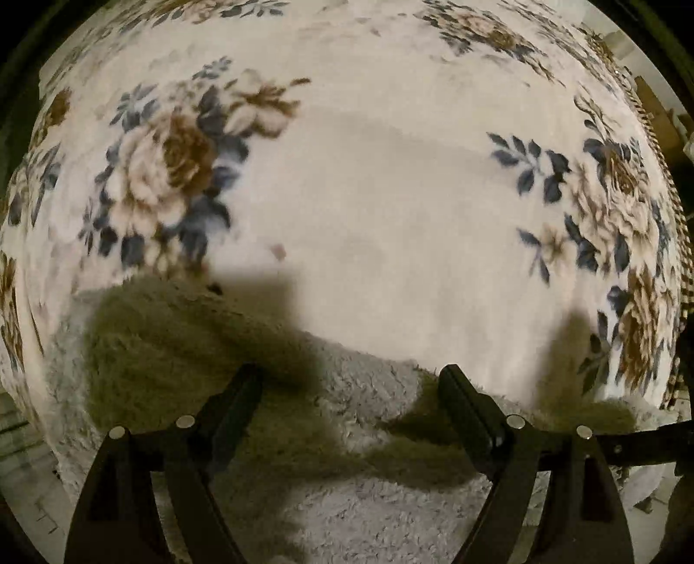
- Depth to the white floral blanket seen at (389, 195), please. Answer in a sentence. If it isn't there, say None.
- The z-distance from the camera to the white floral blanket seen at (389, 195) is 13.0 centimeters.
- the depth at the point at (245, 126)? Answer in a sentence.
- Seen from the camera, the point at (245, 126) lies at a depth of 13.4 centimeters.
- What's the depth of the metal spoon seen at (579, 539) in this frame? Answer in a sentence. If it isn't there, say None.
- None
